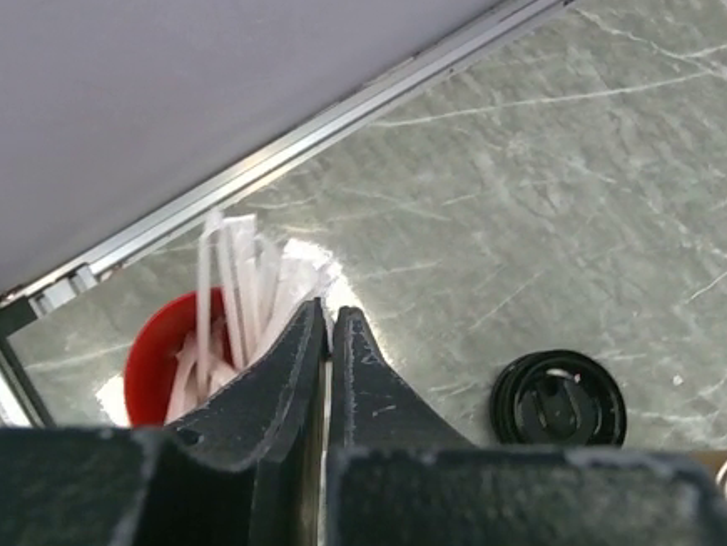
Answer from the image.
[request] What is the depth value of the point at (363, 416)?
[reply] It's roughly 8.4 cm from the lens.
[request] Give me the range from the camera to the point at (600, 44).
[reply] Maybe 60.1 cm.
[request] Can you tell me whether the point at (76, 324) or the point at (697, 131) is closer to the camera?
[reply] the point at (76, 324)
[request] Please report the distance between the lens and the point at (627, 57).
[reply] 60.1 cm.
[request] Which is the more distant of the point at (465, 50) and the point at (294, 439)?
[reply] the point at (465, 50)
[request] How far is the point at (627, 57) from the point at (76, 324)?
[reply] Best guess: 53.7 cm.
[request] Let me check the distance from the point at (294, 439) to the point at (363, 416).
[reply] 1.1 cm or so.
